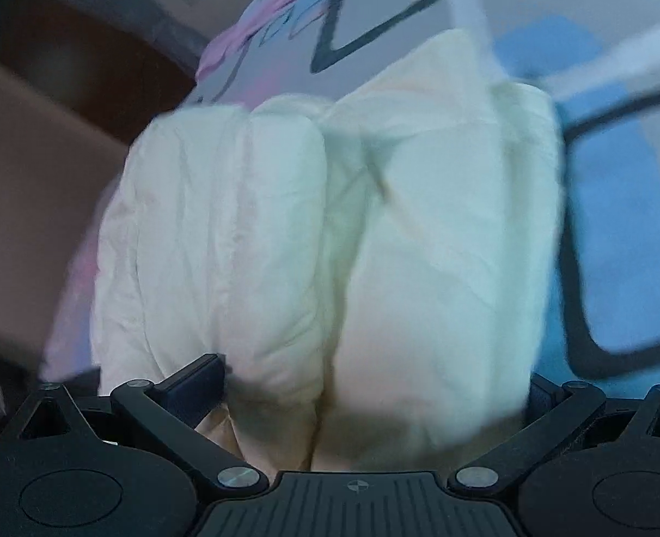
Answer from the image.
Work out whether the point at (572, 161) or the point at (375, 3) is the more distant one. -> Probably the point at (375, 3).
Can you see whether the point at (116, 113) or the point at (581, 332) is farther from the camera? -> That's the point at (116, 113).
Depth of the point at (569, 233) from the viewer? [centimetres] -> It's roughly 12.8 cm from the lens.
